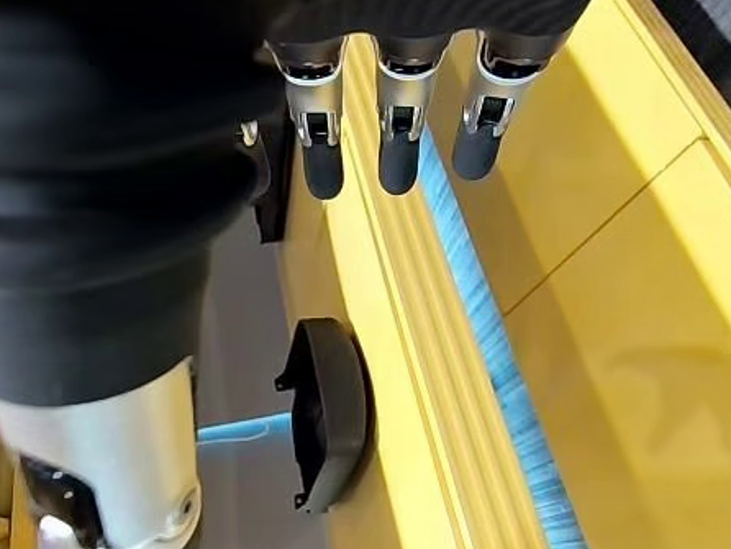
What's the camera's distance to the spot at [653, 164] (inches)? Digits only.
21.3
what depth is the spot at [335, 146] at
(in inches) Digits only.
6.6
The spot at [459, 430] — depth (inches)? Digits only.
10.6
